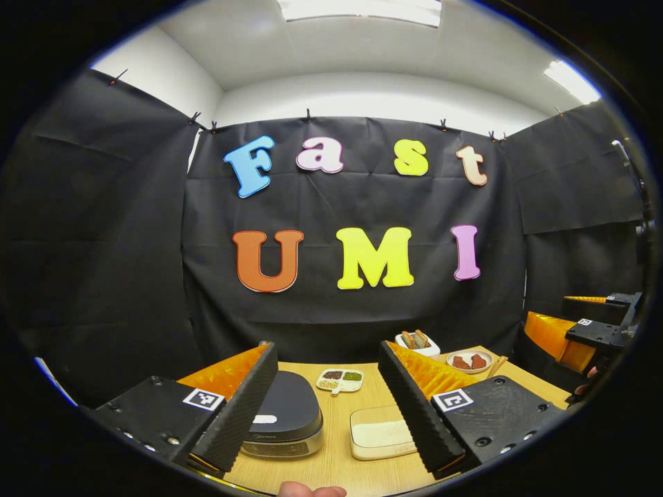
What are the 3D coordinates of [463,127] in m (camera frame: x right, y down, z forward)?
(0.850, -0.898, 1.030)

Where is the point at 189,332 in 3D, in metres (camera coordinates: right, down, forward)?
(-0.674, 0.446, 0.814)

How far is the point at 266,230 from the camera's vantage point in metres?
0.927

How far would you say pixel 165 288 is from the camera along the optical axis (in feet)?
2.423

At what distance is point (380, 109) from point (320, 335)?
144.0 centimetres

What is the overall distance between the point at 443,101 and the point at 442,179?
0.852 meters

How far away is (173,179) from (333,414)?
1.200 meters

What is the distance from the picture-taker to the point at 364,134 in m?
0.997

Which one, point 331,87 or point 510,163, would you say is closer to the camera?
point 510,163

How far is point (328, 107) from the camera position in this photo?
1066mm

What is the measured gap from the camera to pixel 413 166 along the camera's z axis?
97.0 cm

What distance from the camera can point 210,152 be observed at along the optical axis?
3.085 feet

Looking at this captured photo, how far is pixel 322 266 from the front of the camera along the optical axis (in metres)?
0.916

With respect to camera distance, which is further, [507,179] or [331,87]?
[331,87]

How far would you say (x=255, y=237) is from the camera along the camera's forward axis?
3.028 feet

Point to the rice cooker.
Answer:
(286, 417)

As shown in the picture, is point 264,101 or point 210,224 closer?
point 210,224

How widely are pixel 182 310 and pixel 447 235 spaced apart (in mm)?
1294
